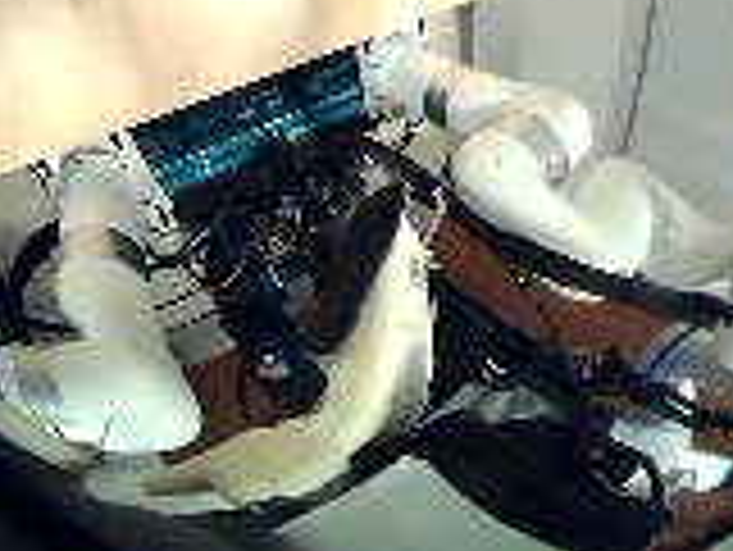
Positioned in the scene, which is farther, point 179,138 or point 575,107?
point 179,138

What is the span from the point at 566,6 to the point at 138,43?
119.4 centimetres

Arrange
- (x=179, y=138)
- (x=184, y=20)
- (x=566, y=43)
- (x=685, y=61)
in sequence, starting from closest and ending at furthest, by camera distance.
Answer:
(x=184, y=20), (x=179, y=138), (x=685, y=61), (x=566, y=43)

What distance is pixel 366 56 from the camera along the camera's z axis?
1.391ft

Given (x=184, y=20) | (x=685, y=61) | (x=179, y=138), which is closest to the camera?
(x=184, y=20)

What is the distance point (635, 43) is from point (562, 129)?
88.5cm

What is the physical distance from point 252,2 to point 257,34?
0.118 ft

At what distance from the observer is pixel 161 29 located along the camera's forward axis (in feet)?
0.854

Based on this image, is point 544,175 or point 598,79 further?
point 598,79

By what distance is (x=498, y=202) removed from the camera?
287 millimetres

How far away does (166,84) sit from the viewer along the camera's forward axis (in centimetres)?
30.6

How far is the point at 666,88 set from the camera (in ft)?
2.467

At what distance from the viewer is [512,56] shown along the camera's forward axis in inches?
43.65

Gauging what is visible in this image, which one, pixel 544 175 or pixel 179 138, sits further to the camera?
pixel 179 138

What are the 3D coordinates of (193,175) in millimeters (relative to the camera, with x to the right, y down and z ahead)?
(-231, -104, 460)

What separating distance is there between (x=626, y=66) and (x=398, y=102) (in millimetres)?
912

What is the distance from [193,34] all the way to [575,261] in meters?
0.390

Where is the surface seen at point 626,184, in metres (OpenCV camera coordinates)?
(0.240, -0.052, 0.286)

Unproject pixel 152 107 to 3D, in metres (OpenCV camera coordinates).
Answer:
(-0.228, -0.134, 0.319)

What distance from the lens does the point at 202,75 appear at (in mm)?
316

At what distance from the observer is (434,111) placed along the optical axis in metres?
0.399

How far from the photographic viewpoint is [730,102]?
634mm

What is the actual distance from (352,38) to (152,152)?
29.5 centimetres
